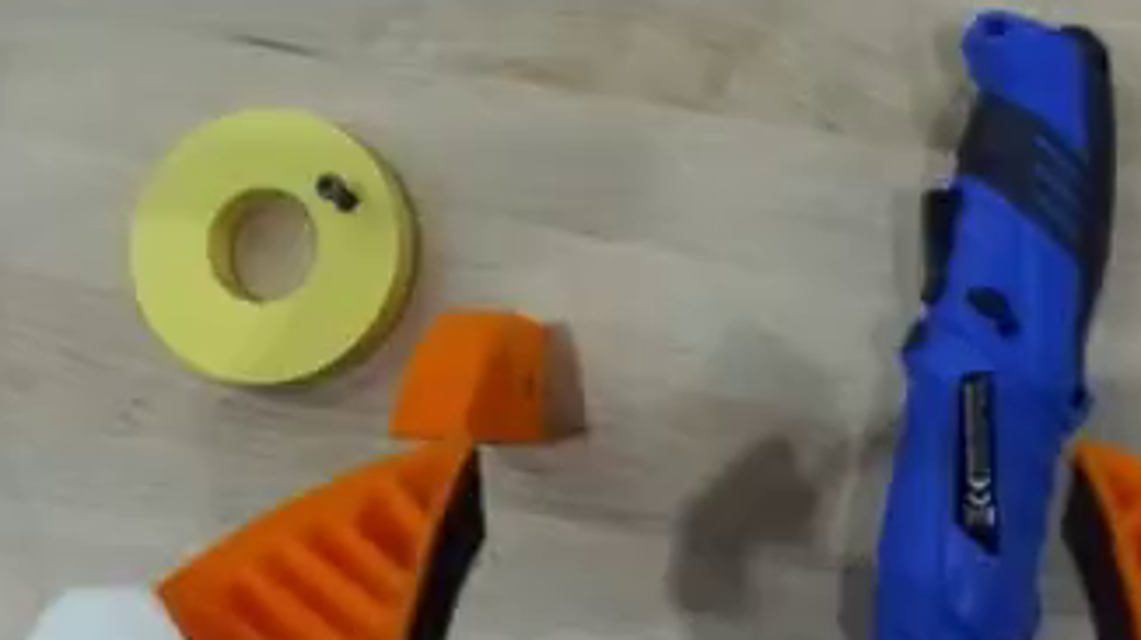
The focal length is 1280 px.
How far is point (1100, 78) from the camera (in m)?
0.372
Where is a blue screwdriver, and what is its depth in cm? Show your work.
Pixel: (1016, 222)
Opposite edges: (909, 386), (1086, 410)
Size in pixels = √((1086 - 909)² + (410 - 386)²) = 179 px
Physical size ≈ 5.2 cm
Distance = focal length × physical size / size in pixels = 1280 × 5.2 / 179 = 37.2 cm
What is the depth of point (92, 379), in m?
0.426
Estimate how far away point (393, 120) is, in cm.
42.3
